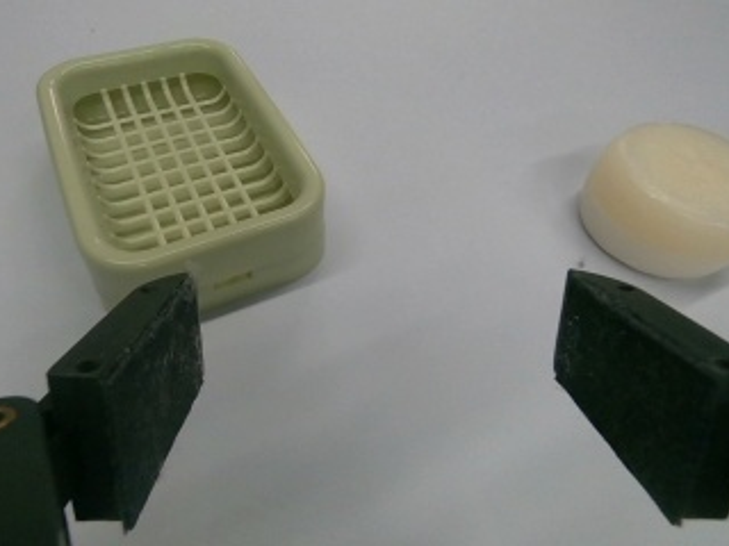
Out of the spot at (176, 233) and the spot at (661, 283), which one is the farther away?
spot at (661, 283)
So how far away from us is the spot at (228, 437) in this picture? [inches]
5.9
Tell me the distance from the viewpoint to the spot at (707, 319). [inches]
8.0
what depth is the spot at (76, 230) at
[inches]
5.9
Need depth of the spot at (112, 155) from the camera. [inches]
7.5
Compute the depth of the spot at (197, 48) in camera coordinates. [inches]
8.6
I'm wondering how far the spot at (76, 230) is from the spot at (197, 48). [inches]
4.5
